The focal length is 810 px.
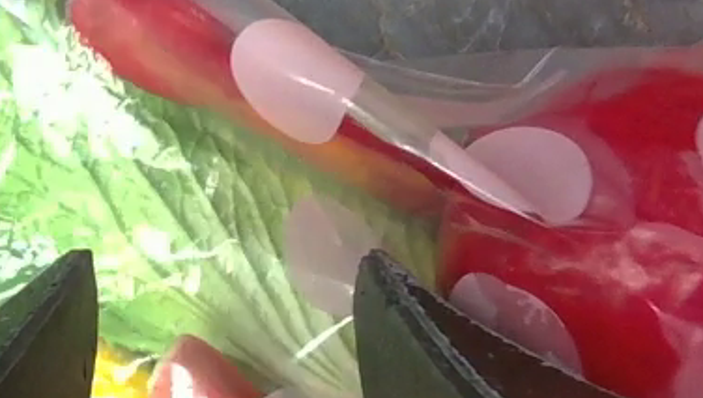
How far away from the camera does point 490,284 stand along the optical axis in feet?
0.406

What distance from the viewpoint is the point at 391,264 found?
0.137 meters

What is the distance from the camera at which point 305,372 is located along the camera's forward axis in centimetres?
18.3

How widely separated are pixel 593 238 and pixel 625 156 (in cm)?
1.4

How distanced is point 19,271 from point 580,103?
14.4 cm

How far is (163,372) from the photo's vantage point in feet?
0.598

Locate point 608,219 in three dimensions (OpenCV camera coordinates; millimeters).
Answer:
(35, 3, 119)

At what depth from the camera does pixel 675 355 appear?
4.50 inches

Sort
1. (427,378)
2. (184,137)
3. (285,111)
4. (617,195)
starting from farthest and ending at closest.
(184,137) → (285,111) → (617,195) → (427,378)

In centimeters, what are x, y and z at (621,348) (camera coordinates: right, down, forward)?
(3.6, 2.0, 11.6)

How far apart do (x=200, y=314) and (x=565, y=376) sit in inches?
4.30

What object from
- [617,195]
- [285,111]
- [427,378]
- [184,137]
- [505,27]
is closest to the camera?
[427,378]

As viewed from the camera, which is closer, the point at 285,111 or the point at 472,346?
the point at 472,346

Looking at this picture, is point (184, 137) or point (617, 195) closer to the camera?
point (617, 195)

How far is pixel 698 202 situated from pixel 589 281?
18 mm

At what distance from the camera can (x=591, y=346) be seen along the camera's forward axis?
0.118 metres

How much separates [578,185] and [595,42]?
0.152 metres

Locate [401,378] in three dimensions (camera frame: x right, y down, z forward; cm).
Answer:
(0.6, 2.4, 11.3)

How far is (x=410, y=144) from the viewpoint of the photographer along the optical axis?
130mm

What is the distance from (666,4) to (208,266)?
0.167 meters

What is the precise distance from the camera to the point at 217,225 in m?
0.183

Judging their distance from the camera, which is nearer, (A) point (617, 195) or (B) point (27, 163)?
(A) point (617, 195)

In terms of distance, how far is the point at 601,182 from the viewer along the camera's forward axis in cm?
12.2
